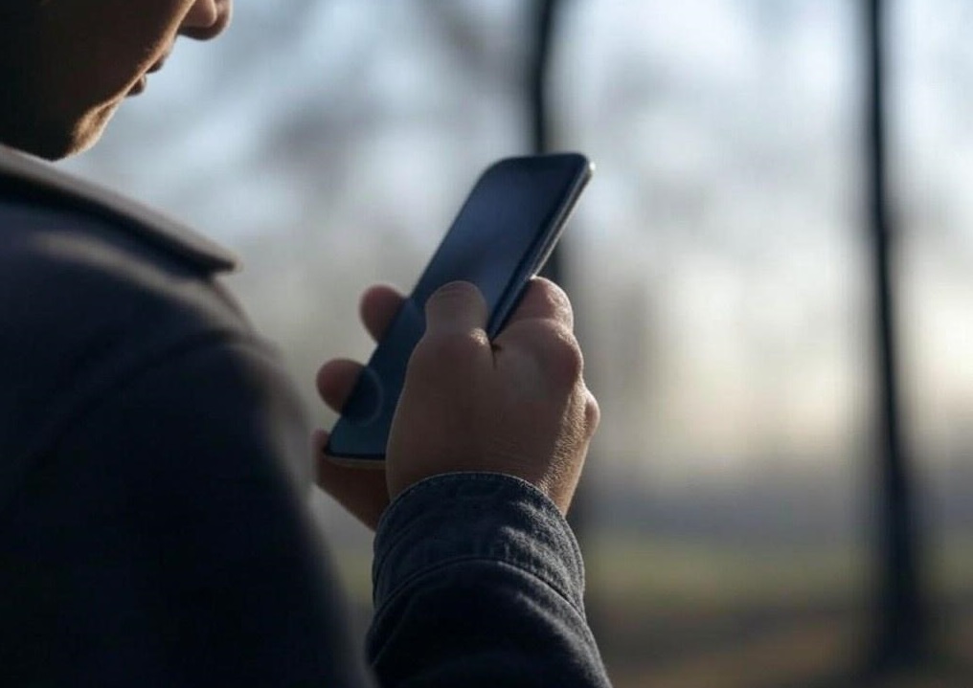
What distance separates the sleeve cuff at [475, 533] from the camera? 43.7 inches
